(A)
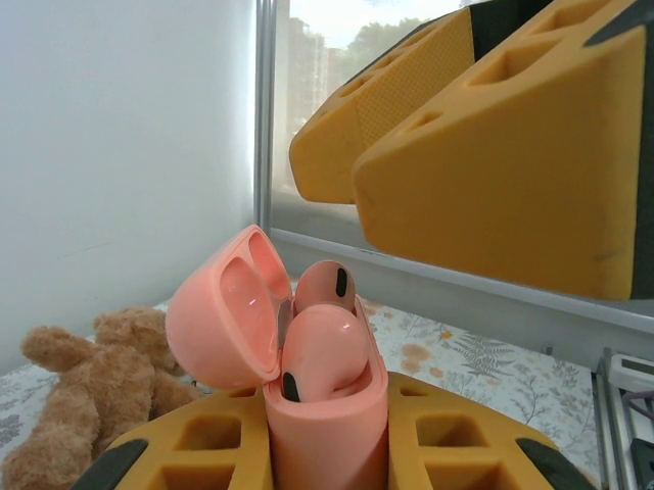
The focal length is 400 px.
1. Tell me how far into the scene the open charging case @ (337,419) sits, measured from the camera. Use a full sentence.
Relative to the camera, the open charging case @ (337,419) sits at a depth of 0.063 m.
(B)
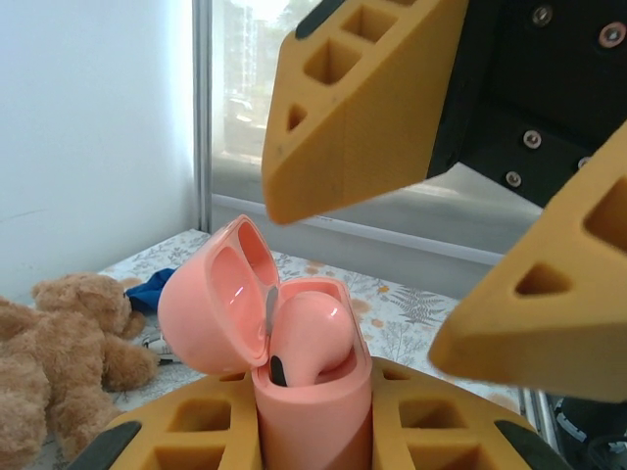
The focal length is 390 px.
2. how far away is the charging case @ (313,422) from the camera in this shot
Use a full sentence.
In this image, the depth of the charging case @ (313,422) is roughly 0.060 m.
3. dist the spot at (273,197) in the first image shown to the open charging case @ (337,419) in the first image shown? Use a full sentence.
The estimated distance from the open charging case @ (337,419) in the first image shown to the spot at (273,197) in the first image shown is 0.943 m.
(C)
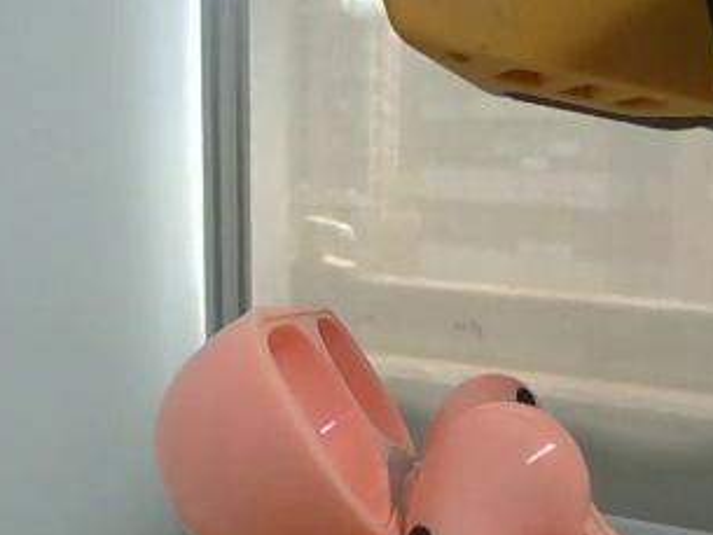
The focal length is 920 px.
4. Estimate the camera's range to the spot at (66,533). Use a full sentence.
The spot at (66,533) appears at a camera distance of 0.782 m.
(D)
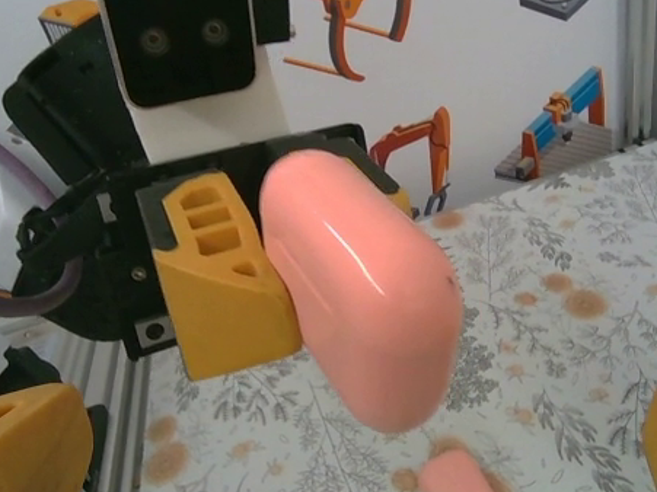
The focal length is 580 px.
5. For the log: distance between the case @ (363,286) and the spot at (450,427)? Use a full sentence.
From the case @ (363,286) to the spot at (450,427) it is 0.408 m.
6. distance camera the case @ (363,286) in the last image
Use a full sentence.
The distance from the camera to the case @ (363,286) in the last image is 0.098 m.
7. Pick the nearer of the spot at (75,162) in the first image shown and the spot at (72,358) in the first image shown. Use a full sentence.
Of the spot at (72,358) in the first image shown and the spot at (75,162) in the first image shown, the one nearer the lens is the spot at (72,358) in the first image shown.
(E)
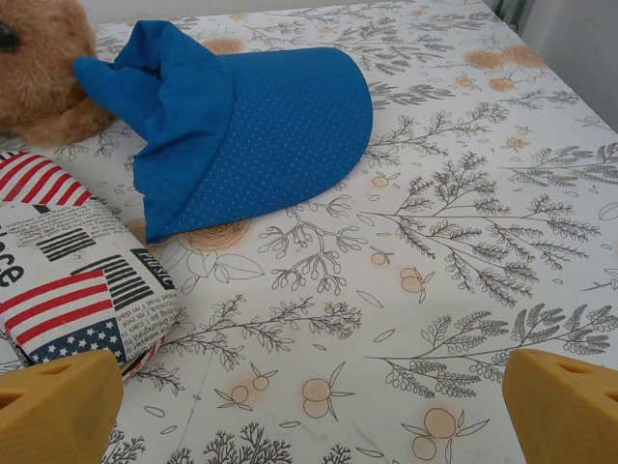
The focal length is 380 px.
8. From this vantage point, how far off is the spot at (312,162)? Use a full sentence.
The photo places the spot at (312,162) at a depth of 0.214 m.
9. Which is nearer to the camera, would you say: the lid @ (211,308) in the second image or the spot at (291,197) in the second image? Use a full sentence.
Checking the lid @ (211,308) in the second image against the spot at (291,197) in the second image, the one with less depth is the lid @ (211,308) in the second image.
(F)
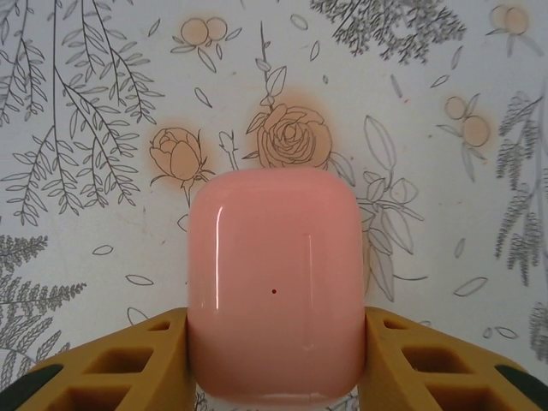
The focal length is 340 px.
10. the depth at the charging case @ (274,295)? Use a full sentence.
The charging case @ (274,295) appears at a camera distance of 0.077 m.
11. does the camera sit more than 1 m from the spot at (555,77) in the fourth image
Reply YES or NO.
NO.
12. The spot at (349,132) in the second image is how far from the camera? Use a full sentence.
The estimated depth of the spot at (349,132) in the second image from the camera is 0.080 m.
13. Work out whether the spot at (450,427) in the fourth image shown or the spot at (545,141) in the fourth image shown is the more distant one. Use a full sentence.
Looking at the spot at (450,427) in the fourth image shown and the spot at (545,141) in the fourth image shown, the one further back is the spot at (545,141) in the fourth image shown.
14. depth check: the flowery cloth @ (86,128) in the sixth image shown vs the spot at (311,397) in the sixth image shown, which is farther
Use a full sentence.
For the flowery cloth @ (86,128) in the sixth image shown versus the spot at (311,397) in the sixth image shown, the deeper object is the flowery cloth @ (86,128) in the sixth image shown.
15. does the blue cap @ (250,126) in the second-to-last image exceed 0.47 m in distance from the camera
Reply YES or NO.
NO.
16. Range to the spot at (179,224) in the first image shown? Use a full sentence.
The estimated depth of the spot at (179,224) in the first image shown from the camera is 0.798 m.
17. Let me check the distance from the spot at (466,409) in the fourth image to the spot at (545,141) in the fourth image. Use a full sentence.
The Euclidean distance from the spot at (466,409) in the fourth image to the spot at (545,141) in the fourth image measures 0.475 m.
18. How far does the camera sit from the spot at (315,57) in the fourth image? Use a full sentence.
The depth at the spot at (315,57) in the fourth image is 0.679 m.
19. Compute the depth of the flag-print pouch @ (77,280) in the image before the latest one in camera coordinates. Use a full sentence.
The flag-print pouch @ (77,280) in the image before the latest one has a depth from the camera of 0.148 m.
